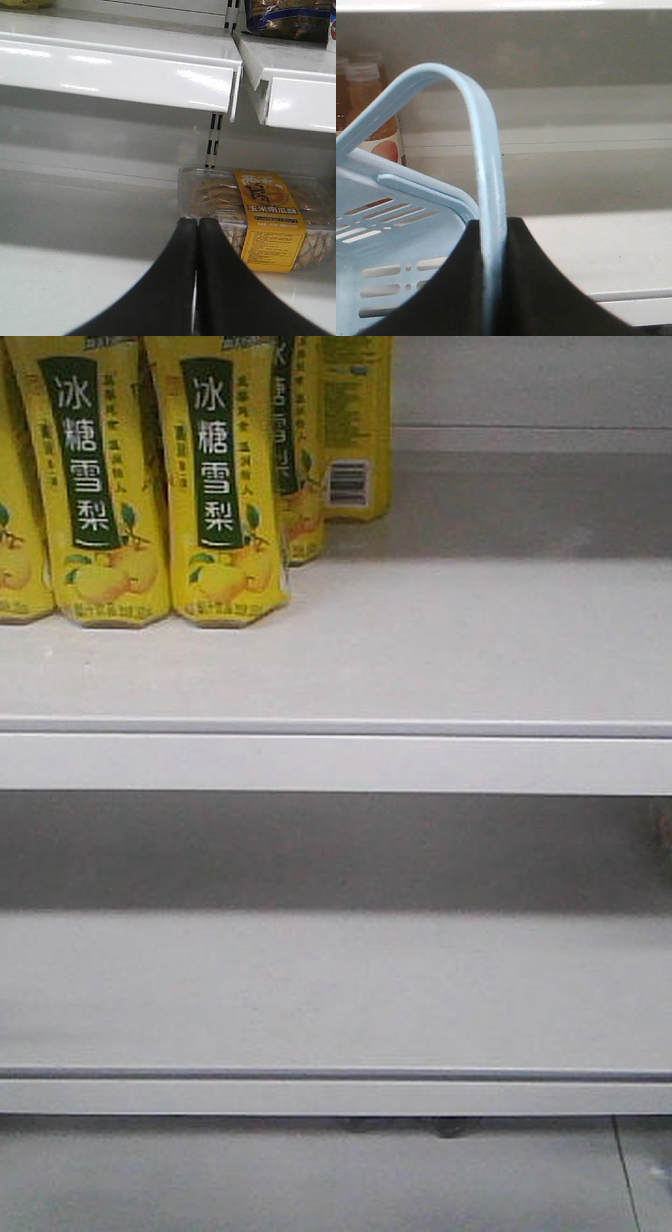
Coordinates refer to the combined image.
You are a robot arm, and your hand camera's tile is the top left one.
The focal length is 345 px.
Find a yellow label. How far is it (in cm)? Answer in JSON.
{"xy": [269, 218], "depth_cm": 43.3}
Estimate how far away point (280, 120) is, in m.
0.201
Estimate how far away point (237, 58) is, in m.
0.238
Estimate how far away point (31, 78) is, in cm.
22.3
